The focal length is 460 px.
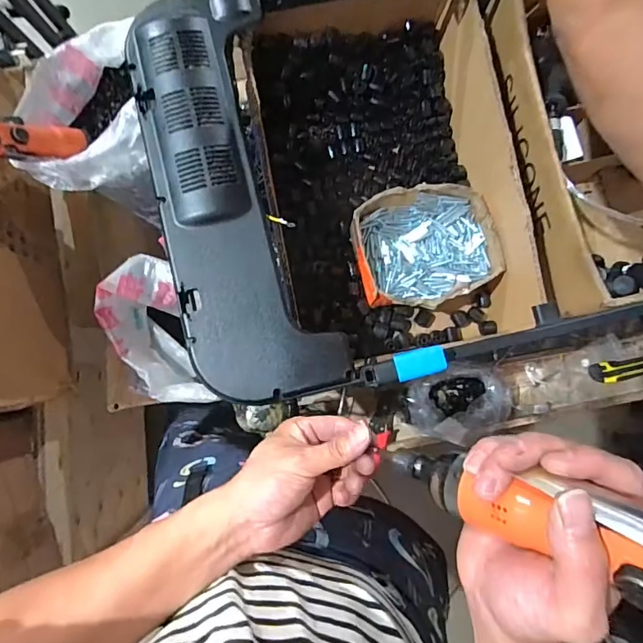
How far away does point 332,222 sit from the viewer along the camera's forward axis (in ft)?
2.27

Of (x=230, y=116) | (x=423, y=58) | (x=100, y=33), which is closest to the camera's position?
(x=230, y=116)

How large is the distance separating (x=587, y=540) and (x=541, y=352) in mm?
733

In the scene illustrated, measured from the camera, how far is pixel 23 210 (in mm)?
698

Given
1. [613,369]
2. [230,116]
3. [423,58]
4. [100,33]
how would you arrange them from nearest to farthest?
1. [230,116]
2. [100,33]
3. [423,58]
4. [613,369]

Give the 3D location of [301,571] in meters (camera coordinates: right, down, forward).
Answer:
(-0.017, 0.203, 0.379)

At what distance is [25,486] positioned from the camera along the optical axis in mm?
711

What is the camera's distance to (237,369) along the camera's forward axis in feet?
1.62

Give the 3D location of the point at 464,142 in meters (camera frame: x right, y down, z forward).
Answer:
(0.219, -0.275, 0.701)

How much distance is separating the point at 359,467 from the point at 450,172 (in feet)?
1.72

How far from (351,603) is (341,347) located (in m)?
0.24

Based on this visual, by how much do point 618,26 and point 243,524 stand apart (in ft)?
1.51

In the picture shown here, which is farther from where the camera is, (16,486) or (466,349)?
(16,486)

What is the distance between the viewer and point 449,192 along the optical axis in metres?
0.66

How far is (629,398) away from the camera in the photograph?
2.841ft

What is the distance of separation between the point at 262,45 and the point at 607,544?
2.349 feet

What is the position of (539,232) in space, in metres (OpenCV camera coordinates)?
(0.314, -0.129, 0.660)

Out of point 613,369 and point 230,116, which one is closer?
point 230,116

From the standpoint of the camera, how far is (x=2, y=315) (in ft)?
1.93

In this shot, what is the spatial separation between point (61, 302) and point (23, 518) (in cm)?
32.7

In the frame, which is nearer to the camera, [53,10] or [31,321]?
[31,321]

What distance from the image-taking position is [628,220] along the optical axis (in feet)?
2.41

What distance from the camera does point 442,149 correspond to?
2.346 ft
